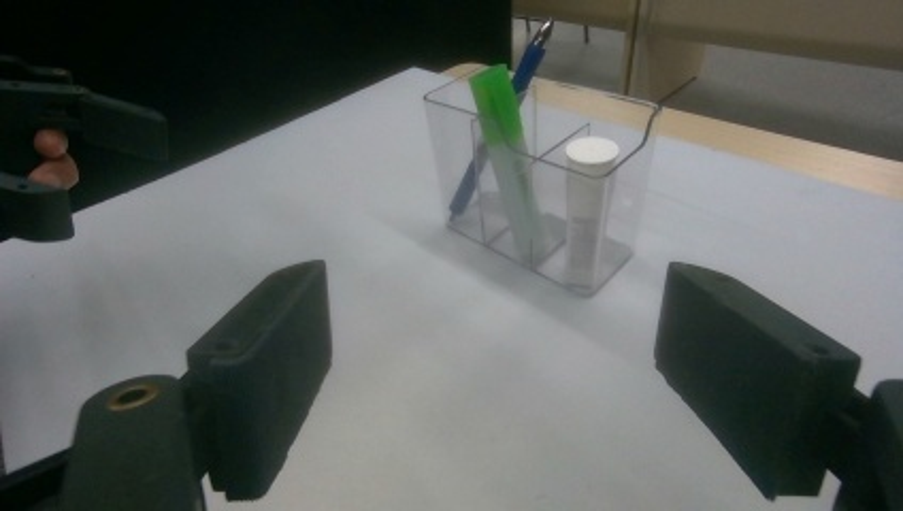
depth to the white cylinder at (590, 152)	234 mm
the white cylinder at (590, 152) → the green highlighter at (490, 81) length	68 mm
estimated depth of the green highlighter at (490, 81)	253 mm
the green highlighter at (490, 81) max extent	116 mm
